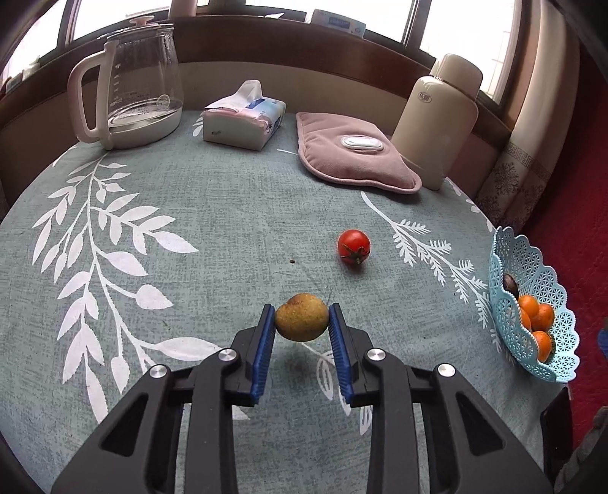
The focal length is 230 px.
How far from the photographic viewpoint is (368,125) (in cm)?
34.6

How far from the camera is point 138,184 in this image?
19.7cm

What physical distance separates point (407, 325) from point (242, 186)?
19.9 cm

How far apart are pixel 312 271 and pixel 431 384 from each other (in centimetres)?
12.7

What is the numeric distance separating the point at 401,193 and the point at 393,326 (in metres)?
0.200

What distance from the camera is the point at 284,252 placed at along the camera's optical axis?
186mm

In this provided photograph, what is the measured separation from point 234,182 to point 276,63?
37.0 cm

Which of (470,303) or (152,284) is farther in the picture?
(470,303)

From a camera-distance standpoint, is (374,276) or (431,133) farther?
(431,133)

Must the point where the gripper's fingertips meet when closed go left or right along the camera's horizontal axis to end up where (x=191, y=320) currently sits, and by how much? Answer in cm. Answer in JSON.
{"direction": "left", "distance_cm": 6.9}

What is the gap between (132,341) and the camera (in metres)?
0.109

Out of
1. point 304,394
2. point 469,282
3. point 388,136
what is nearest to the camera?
point 304,394

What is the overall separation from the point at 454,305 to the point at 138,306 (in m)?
0.262

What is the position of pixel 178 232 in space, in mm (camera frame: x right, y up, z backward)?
(-101, 15, -173)

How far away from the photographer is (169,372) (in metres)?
0.063

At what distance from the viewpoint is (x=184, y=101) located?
39.7 centimetres

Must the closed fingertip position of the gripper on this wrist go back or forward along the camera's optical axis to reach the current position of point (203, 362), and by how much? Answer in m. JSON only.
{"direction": "back", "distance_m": 0.061}

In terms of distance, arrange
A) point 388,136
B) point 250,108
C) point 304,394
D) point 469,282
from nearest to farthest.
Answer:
point 304,394 → point 469,282 → point 250,108 → point 388,136

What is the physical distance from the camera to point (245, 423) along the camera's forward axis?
98 millimetres

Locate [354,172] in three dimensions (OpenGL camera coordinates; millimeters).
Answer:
(63, 94, -265)

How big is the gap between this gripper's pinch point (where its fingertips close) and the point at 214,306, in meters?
0.058

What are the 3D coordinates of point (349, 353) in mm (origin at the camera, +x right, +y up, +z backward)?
(18, -38, -80)

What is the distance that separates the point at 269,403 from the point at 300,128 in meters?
0.363

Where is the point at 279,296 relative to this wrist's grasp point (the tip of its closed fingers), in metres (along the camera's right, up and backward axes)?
(-0.015, 0.003, -0.029)

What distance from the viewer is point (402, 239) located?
227 mm

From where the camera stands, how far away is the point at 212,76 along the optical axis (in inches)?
14.75
